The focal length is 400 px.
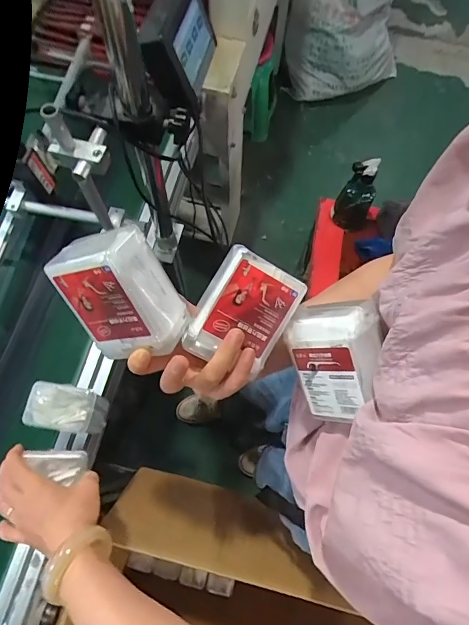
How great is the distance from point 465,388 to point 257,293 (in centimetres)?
18.0

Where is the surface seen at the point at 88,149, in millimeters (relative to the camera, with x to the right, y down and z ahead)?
(-154, -172, 419)

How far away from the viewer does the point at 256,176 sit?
4.865 ft

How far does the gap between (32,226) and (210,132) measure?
48.9cm

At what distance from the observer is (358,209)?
0.896 m

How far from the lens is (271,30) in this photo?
139.7 centimetres

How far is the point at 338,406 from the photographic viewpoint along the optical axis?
364mm

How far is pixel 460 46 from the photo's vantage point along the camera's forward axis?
1.581 metres

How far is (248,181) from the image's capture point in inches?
56.65

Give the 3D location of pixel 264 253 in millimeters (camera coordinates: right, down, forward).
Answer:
(116, -227, 1502)

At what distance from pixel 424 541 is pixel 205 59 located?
1.871ft

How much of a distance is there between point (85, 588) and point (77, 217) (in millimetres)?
455

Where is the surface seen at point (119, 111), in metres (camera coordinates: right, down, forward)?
(-0.127, -0.223, 0.436)

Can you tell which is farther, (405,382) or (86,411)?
(86,411)

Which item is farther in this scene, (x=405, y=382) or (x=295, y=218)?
(x=295, y=218)

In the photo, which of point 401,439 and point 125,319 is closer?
point 401,439

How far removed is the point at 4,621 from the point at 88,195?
1.820ft

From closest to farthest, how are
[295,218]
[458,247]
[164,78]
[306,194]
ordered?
1. [458,247]
2. [164,78]
3. [295,218]
4. [306,194]

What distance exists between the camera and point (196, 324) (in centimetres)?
35.5

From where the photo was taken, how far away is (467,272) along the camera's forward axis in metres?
0.236

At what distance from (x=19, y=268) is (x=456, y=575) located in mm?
726

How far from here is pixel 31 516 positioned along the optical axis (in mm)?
415

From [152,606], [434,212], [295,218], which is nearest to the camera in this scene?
[434,212]
